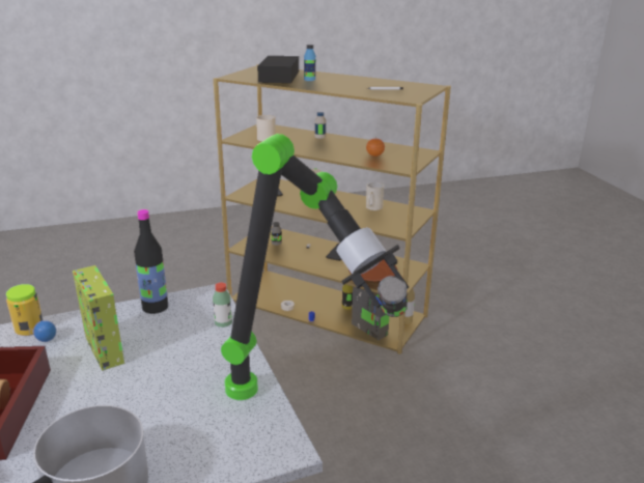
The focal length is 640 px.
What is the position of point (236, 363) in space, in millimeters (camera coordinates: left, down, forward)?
(192, 275, 1428)

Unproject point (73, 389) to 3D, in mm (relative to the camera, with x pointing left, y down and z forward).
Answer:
(594, 353, 1502)

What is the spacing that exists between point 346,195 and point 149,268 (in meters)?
1.289

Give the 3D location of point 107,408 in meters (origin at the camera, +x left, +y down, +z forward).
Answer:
(0.438, 0.341, 1.284)

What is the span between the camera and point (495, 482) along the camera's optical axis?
206.6 centimetres

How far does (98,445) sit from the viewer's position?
4.327 feet

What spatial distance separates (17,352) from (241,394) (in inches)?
22.05

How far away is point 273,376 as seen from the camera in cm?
155.5

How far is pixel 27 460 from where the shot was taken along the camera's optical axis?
129.7 centimetres

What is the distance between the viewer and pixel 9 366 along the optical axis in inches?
60.47

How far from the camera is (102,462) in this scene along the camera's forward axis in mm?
1290

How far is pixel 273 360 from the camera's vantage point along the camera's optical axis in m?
2.634

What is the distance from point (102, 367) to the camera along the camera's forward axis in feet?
5.120

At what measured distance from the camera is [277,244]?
9.782 feet

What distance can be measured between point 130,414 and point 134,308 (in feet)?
1.972

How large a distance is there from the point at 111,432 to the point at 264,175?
0.626 m
